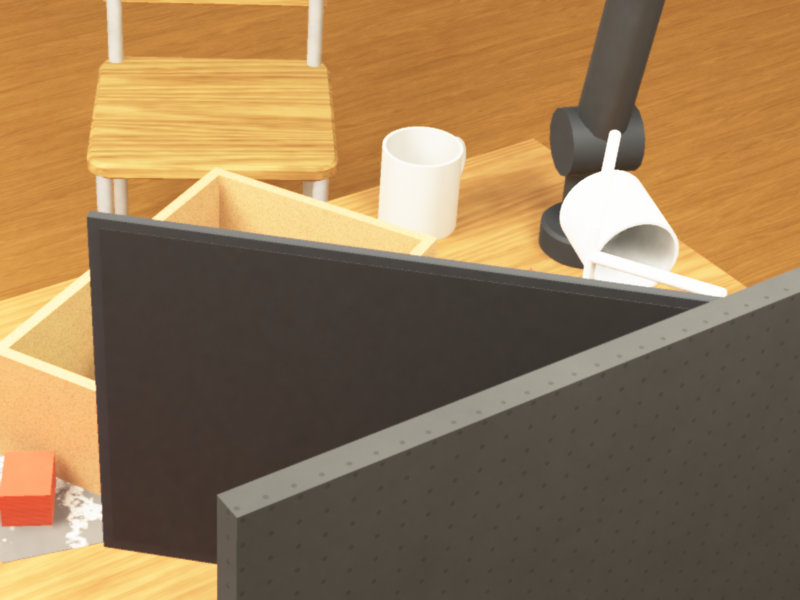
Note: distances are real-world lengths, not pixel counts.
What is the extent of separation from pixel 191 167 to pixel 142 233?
1803 millimetres

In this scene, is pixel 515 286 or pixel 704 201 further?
pixel 704 201

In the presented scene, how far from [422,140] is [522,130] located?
218.6cm

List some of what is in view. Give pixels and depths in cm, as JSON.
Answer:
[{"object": "block", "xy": [28, 488], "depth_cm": 151.2}]

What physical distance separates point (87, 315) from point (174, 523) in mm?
344

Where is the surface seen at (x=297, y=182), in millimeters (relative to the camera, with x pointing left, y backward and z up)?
(230, -3868, 264)

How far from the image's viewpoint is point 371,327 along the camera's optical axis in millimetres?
1232

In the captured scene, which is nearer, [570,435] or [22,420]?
[570,435]

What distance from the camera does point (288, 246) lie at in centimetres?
120.5

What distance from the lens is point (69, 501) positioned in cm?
155.4

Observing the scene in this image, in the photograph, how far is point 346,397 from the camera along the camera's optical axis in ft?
4.171

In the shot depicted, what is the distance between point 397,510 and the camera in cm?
92.8

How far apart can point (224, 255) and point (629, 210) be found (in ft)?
1.619

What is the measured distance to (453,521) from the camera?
963 mm

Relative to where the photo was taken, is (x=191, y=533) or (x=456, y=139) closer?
(x=191, y=533)

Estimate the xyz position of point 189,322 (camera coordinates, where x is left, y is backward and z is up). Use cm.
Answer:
(15.3, -125.5, -1.6)

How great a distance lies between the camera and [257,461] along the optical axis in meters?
1.319

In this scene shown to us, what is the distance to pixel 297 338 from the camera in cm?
124.8
